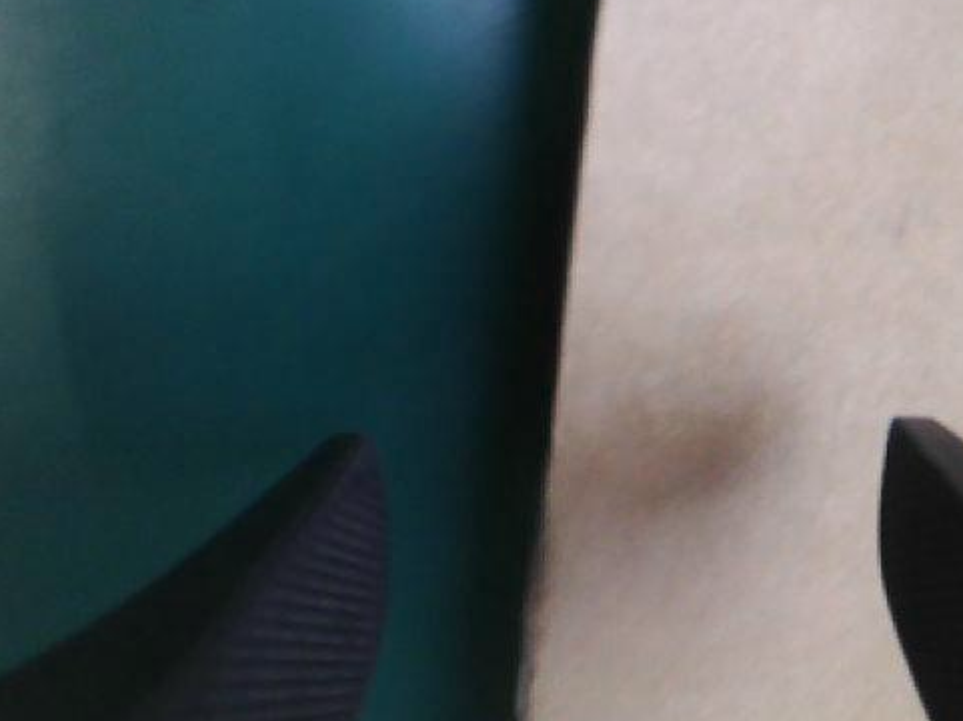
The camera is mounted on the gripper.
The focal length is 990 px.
### What 3D move, in the hand's own frame, puts the fingertips on the teal-green cover at x=293, y=33?
Left by 4.3 cm, up by 5.2 cm, forward by 2.7 cm.

